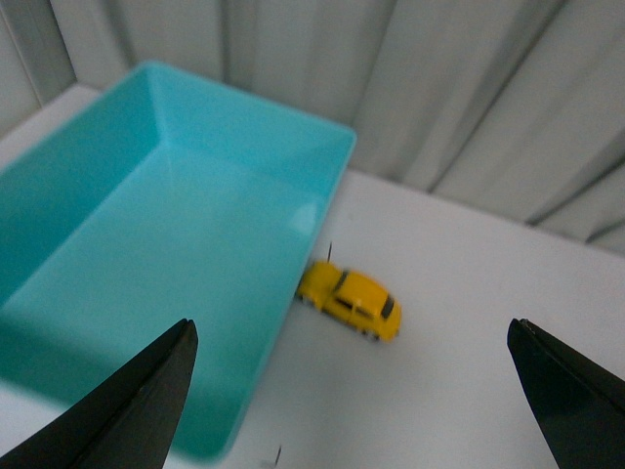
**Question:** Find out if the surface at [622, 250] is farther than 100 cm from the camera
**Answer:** no

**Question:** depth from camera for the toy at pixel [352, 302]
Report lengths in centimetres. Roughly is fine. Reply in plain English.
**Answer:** The range from the camera to the toy at pixel [352, 302] is 35 cm.

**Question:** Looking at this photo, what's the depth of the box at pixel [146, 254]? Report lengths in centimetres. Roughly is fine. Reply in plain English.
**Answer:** The estimated depth of the box at pixel [146, 254] from the camera is 38 cm.

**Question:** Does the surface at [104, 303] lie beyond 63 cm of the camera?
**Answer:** no

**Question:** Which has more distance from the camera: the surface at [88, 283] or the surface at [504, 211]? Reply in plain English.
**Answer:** Of the surface at [504, 211] and the surface at [88, 283], the more remote from the camera is the surface at [504, 211].

